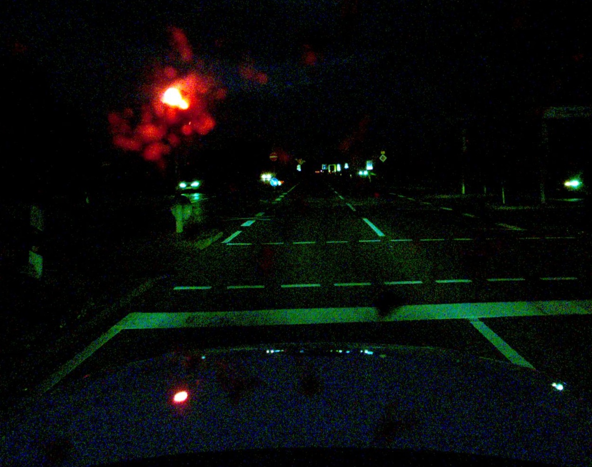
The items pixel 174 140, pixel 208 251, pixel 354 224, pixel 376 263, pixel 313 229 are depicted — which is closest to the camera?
pixel 376 263

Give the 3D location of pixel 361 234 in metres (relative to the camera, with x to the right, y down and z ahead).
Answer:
(1.56, 0.02, 11.01)

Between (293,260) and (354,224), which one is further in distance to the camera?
(354,224)

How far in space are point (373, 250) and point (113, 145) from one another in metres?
31.6

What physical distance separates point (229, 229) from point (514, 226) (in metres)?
7.58

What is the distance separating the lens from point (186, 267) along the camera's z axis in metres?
7.62

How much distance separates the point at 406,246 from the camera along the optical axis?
30.0 ft

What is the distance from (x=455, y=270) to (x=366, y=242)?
2922 mm

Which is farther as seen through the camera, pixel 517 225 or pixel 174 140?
pixel 517 225

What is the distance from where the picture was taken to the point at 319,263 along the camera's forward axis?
7.62m

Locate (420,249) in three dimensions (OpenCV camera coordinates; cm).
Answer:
(235, 29, 873)

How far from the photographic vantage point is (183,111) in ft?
35.6

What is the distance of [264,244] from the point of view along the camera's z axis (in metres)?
9.83

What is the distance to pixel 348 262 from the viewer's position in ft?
25.4

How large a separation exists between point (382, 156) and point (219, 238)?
1448 inches

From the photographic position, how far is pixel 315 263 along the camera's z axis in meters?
7.74

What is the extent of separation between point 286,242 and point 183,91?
424 centimetres

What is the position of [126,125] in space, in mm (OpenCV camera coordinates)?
(-13177, -8236, 35031)

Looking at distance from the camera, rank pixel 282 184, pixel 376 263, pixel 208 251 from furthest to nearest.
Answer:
pixel 282 184 > pixel 208 251 > pixel 376 263

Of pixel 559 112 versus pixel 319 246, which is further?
pixel 559 112

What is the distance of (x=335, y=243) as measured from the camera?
9.81 m

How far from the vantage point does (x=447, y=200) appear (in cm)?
2258

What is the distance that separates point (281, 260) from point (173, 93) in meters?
4.98
